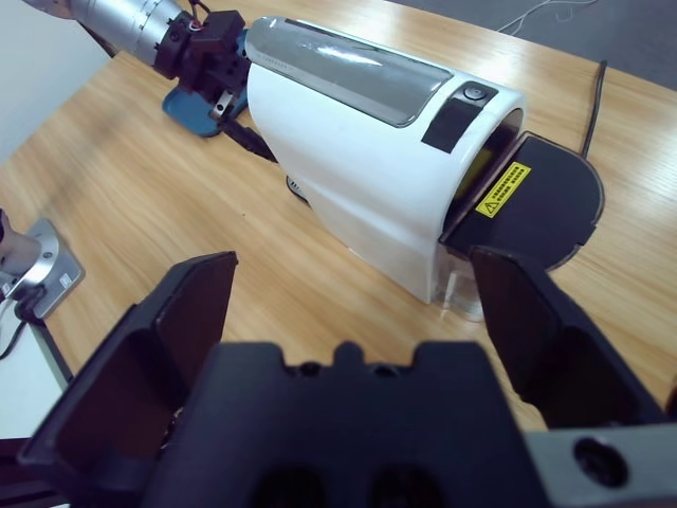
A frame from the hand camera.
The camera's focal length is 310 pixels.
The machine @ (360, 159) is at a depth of 20.7 centimeters.
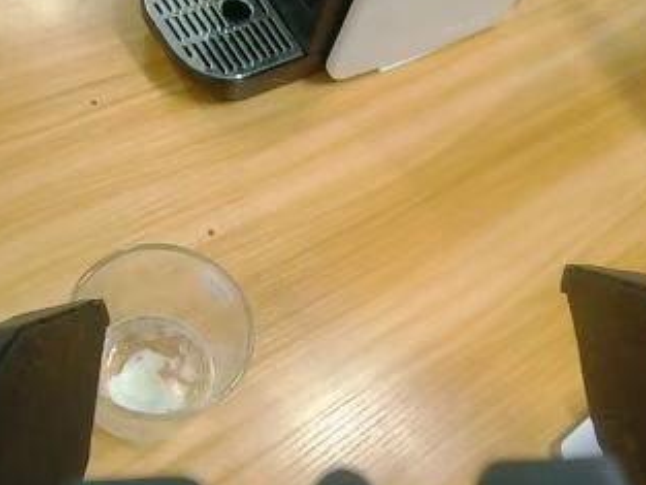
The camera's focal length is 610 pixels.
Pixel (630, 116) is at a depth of 52.2 centimeters.
